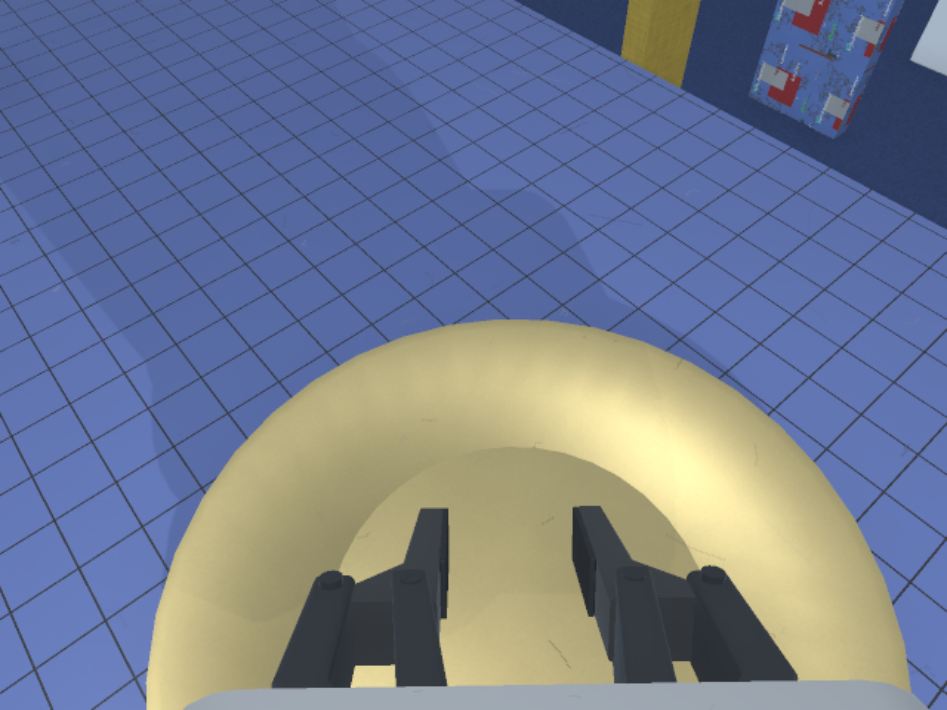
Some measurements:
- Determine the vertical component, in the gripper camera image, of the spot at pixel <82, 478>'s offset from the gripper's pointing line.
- up 0.003 m
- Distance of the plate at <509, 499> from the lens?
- 0.185 m
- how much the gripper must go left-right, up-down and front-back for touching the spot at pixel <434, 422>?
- left 0.019 m, then up 0.019 m, then forward 0.028 m
